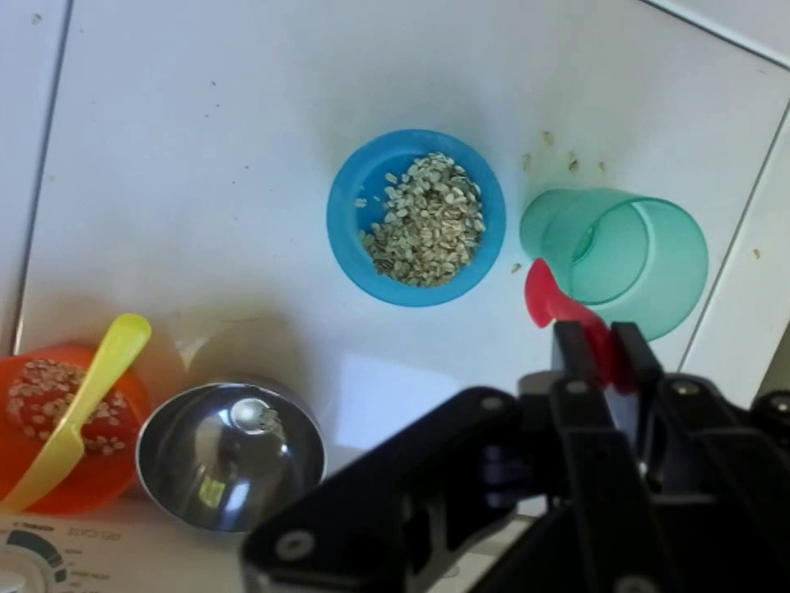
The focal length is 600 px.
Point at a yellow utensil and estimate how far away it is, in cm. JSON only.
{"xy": [126, 338], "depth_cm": 37.5}
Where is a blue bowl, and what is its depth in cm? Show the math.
Position in the image: (389, 153)
Edges: (327, 218), (505, 218)
Apparent span = 505 − 327 = 178 px
Real span ≈ 12.5 cm
Depth = focal length × real span / apparent span = 600 × 12.5 / 178 = 42.1 cm
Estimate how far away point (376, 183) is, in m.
0.431
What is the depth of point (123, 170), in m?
0.404
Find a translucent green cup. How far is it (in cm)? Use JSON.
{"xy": [620, 241], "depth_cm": 33.4}
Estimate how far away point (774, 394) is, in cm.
12.6
